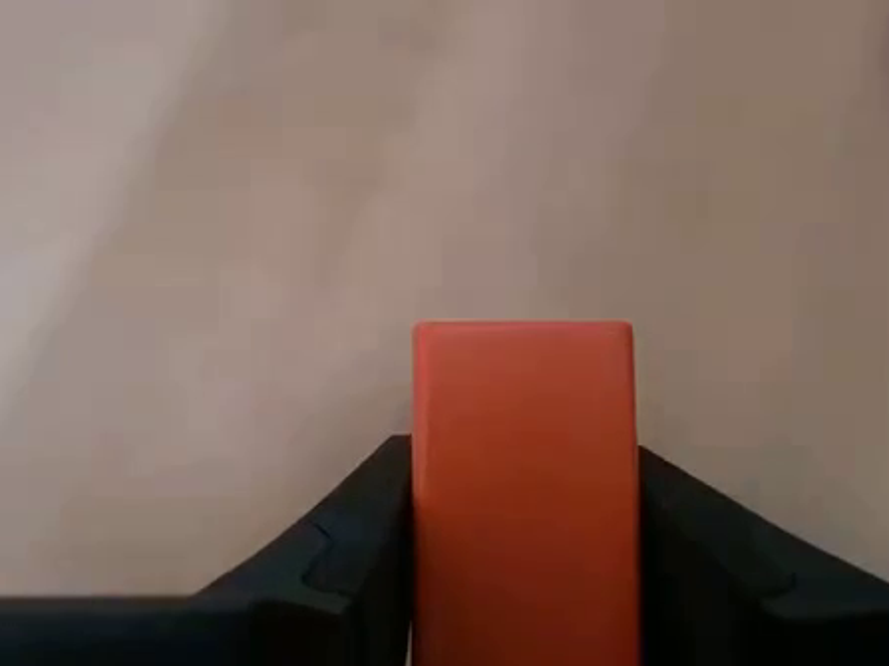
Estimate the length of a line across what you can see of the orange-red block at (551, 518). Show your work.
Physical size ≈ 2.7 cm
Endpoints: (414, 520), (637, 517)
Apparent size = sqrt((637 - 414)^2 + (520 - 517)^2) = 223 px
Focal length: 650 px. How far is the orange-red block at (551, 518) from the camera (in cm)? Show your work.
Distance = focal length * physical size / apparent size = 650 * 2.7 / 223 = 7.9 cm
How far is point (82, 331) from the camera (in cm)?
12.3
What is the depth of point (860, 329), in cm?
14.5
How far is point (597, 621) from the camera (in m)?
0.077
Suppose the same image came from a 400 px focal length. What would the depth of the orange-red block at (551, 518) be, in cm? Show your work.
Distance = focal length * physical size / apparent size = 400 * 2.7 / 223 = 4.8 cm
